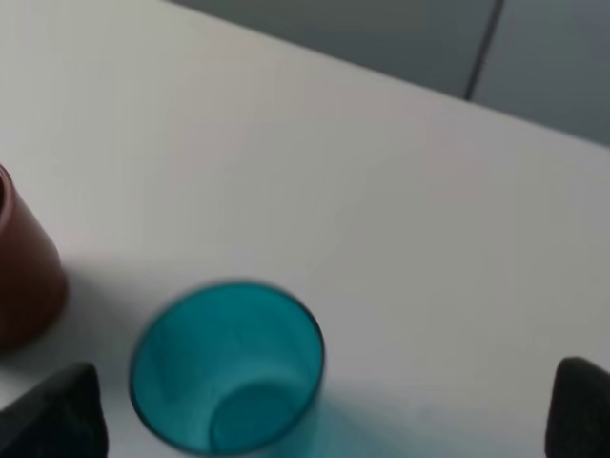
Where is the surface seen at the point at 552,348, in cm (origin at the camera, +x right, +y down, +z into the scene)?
(12.9, 6.2, 30.9)

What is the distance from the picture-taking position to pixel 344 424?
29.4cm

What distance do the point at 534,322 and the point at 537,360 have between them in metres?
0.02

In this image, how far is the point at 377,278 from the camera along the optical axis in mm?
338

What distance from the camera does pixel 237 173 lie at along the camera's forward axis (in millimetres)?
382

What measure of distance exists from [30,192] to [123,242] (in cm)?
8.0

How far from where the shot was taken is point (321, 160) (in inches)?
15.25

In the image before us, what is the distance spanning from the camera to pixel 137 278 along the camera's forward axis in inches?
13.29

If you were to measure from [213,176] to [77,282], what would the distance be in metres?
0.11

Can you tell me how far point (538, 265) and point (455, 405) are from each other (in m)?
0.10

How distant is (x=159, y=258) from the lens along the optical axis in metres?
0.34

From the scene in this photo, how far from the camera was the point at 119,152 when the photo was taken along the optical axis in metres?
0.39

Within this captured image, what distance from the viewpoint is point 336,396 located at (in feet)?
0.99

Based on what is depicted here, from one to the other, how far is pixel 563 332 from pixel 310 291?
0.455 ft

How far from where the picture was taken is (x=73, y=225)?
1.184 ft

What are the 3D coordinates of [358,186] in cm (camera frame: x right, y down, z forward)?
(3.3, -2.8, 37.5)

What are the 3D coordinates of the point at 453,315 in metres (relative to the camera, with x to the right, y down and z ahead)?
(0.081, 0.047, 0.323)

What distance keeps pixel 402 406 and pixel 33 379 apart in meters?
0.19
